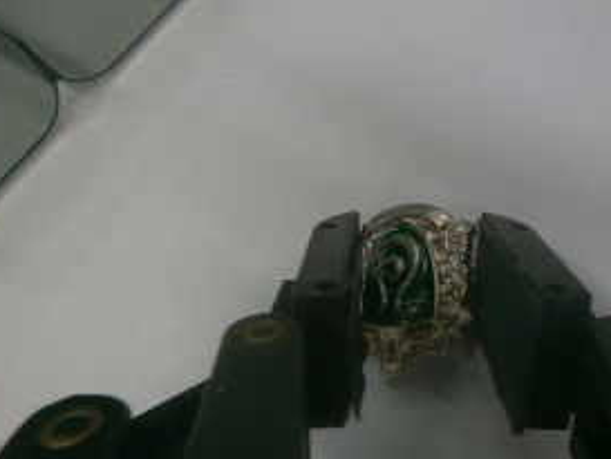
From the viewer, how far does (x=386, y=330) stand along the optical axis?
0.283 ft

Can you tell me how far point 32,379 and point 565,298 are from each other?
121 millimetres

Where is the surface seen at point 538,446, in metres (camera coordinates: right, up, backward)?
(0.050, -0.047, -0.098)

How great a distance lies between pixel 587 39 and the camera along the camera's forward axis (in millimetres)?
131

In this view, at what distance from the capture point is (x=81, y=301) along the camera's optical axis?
13.0 cm

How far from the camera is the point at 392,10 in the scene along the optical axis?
0.482 ft

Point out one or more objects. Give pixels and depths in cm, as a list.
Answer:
- small green brooch (410, 283): 8.8 cm

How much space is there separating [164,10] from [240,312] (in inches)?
4.04

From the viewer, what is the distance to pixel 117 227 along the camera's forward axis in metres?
0.136

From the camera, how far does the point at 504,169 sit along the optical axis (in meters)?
0.122

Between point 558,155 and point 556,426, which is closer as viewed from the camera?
point 556,426

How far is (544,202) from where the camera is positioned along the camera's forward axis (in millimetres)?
117

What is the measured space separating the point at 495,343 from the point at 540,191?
5.5 centimetres

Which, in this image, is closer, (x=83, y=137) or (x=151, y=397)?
(x=151, y=397)

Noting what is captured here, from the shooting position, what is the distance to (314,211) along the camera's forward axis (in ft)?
0.418

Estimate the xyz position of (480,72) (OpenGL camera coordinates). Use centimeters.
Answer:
(5.0, 4.5, -13.3)
